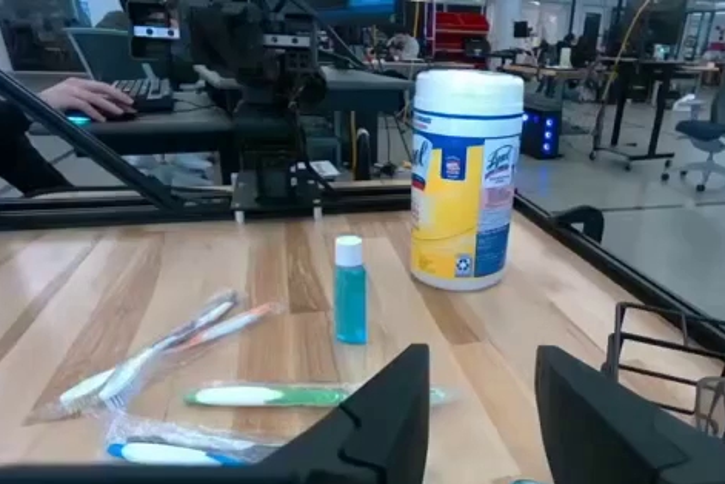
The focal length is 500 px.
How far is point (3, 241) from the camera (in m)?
0.602
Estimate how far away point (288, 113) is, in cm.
65.9
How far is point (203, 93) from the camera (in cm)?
131.8
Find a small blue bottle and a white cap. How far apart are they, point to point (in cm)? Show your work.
Small blue bottle: pixel (351, 275), depth ~ 41.3 cm
White cap: pixel (348, 241), depth ~ 41.4 cm
Difference in the image plane ~ 2.8 cm
Depth difference = 41.4 - 41.3 = 0.1 cm
Total distance = sqrt(difference in the image plane**2 + depth difference**2) = sqrt(2.8**2 + 0.1**2) = 2.8 cm
